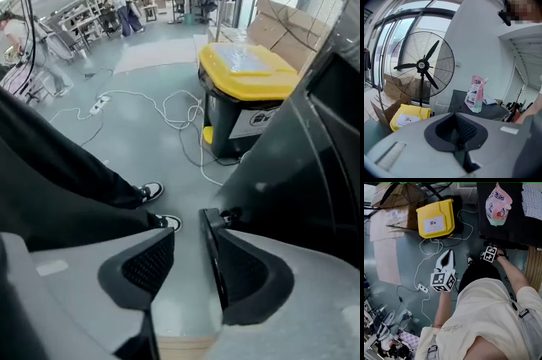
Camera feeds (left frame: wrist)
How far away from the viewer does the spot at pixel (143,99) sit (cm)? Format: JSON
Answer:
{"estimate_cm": 100.7}
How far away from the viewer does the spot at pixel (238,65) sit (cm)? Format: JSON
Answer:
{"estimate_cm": 27.9}
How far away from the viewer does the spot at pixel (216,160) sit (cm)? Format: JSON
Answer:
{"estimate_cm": 78.1}
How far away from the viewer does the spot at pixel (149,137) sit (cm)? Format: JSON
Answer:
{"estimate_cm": 88.8}
